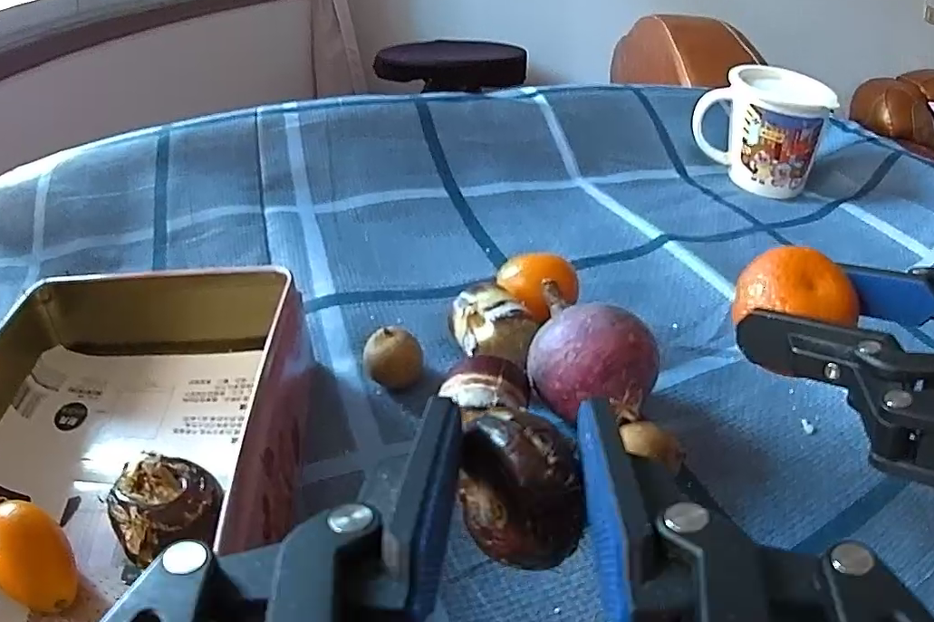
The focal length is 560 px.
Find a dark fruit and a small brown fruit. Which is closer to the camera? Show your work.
Dark fruit: pixel (523, 501), depth ≈ 10.5 cm
Small brown fruit: pixel (391, 354), depth ≈ 22.0 cm
Comparison: 10.5 < 22.0
Closer: dark fruit
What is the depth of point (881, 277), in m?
0.167
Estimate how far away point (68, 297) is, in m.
0.202
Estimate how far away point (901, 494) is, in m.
0.174
